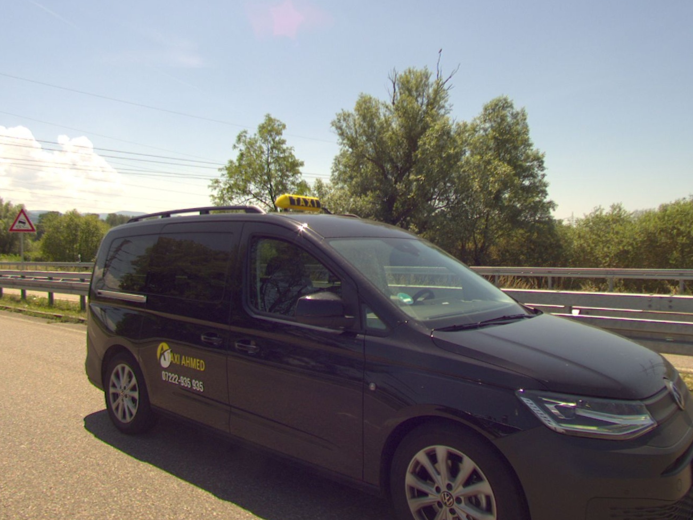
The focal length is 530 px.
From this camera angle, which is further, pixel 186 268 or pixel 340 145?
pixel 340 145

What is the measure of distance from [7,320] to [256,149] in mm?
33017

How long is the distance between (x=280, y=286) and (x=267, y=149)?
119 ft

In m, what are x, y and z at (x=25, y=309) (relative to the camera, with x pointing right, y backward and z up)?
(-8.63, -13.76, -1.29)

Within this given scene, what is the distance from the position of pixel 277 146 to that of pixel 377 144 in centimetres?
1151

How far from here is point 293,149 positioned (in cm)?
4173

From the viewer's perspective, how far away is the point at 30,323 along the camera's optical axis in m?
11.6

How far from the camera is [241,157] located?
39.4m

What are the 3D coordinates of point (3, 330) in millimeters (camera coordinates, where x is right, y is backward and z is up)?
(-7105, -10612, -1400)

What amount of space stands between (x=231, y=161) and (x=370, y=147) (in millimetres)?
11712

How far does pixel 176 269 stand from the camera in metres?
5.65

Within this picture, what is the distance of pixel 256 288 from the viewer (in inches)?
222

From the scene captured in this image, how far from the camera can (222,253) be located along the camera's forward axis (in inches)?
226

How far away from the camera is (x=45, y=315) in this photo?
41.4ft

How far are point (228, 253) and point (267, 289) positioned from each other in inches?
25.9

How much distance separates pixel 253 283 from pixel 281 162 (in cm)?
3833

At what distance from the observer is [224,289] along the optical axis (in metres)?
5.70

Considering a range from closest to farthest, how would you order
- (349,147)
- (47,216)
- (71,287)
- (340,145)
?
(71,287) → (340,145) → (349,147) → (47,216)

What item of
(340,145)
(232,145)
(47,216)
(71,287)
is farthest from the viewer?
(47,216)

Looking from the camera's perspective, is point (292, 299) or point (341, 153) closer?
point (292, 299)

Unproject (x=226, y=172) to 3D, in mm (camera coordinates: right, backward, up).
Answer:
(-8579, -36951, 5978)

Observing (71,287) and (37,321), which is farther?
(37,321)

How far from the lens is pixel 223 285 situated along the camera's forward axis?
5.62 m
